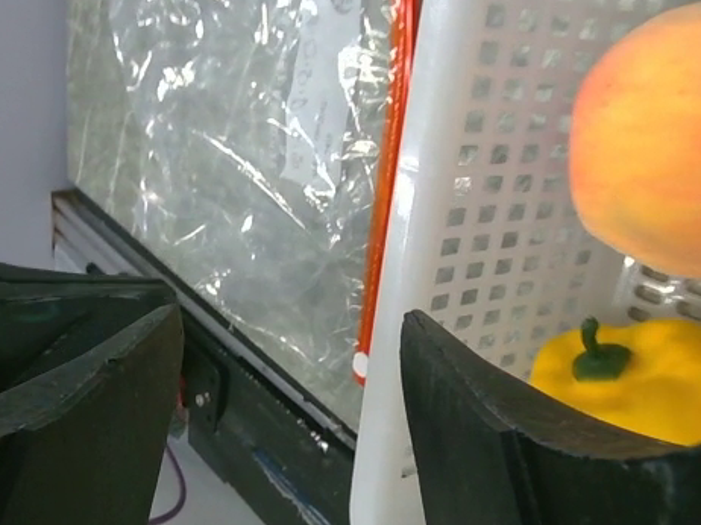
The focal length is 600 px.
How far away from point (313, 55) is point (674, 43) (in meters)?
0.236

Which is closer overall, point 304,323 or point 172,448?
point 304,323

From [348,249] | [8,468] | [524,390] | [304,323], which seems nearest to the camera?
[8,468]

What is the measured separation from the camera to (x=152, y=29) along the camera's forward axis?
48.6 centimetres

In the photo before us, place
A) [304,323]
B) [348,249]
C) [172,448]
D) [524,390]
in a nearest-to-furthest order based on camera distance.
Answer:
[524,390] < [348,249] < [304,323] < [172,448]

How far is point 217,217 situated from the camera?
467 mm

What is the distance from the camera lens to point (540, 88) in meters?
0.197

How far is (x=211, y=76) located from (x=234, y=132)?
0.049 metres

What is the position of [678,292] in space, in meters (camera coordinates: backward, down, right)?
(-0.235, 0.011, 0.125)

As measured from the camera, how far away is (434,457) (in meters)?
0.107

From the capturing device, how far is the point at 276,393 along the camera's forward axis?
0.457 meters

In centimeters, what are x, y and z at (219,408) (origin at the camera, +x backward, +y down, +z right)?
(-50.1, 12.4, -11.2)

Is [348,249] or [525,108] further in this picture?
[348,249]

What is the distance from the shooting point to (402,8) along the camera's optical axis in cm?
30.3

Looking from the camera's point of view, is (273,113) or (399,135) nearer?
(399,135)

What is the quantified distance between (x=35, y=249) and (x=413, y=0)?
2.048ft

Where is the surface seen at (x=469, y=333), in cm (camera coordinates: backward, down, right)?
(-22.3, 2.6, 4.3)

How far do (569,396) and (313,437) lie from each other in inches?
9.92

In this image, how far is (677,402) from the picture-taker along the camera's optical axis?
188mm

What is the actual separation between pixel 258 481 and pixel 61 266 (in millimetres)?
432

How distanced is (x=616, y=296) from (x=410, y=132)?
123 millimetres

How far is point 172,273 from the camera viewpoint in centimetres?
54.2

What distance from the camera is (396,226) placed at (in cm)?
19.7
